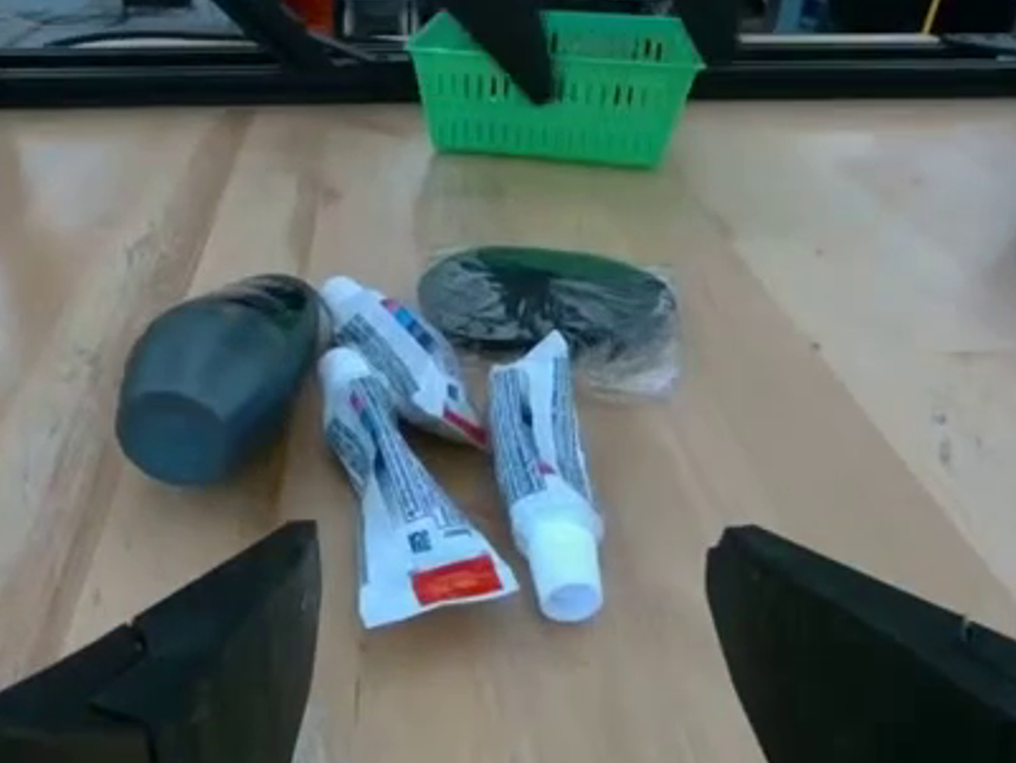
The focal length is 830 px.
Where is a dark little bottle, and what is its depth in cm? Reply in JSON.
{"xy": [221, 356], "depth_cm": 21.9}
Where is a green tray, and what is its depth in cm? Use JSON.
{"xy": [627, 62], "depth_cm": 39.6}
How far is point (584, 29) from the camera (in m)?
0.481
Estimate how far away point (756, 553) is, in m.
0.094
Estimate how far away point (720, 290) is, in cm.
32.8
